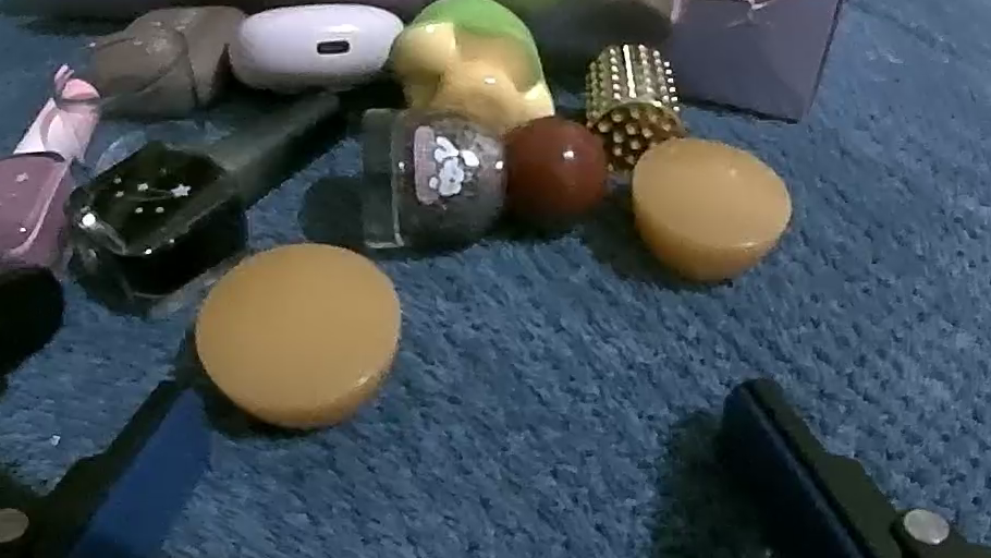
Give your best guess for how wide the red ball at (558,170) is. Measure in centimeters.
approx. 2.4 cm

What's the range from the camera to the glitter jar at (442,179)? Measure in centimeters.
approx. 13.7 cm

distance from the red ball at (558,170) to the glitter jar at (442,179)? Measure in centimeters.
approx. 2.7 cm

